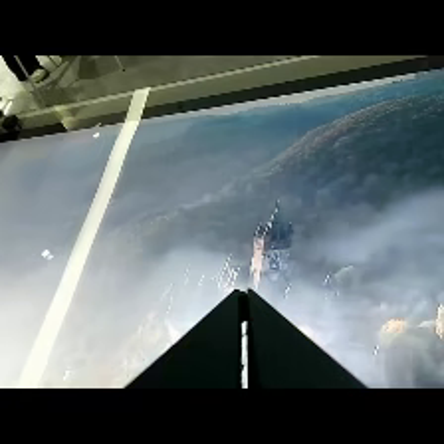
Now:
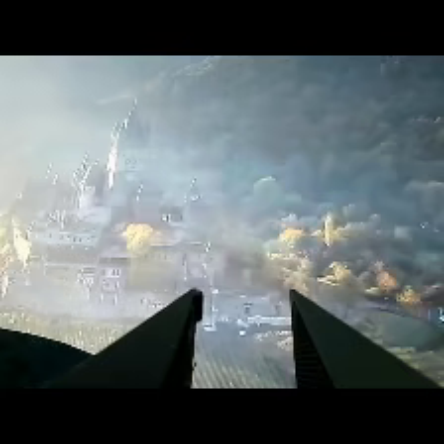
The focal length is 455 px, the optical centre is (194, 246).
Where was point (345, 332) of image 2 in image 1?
on the gripper
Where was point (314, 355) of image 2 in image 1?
on the gripper
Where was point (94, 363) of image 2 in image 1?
on the gripper
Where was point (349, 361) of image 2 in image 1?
on the gripper
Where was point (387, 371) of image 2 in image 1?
on the gripper
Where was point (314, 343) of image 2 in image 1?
on the gripper
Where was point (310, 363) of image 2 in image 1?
on the gripper
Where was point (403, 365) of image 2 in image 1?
on the gripper
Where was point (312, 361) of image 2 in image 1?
on the gripper
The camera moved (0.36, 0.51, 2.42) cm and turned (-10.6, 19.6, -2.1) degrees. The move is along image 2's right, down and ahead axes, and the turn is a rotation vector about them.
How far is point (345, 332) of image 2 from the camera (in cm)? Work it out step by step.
Same point in image 1: it moves with the camera, so can't triangulate
Depth by eye: about 12.7 cm
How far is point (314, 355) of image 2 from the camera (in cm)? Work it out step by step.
Same point in image 1: it moves with the camera, so can't triangulate
Depth by eye: about 12.9 cm
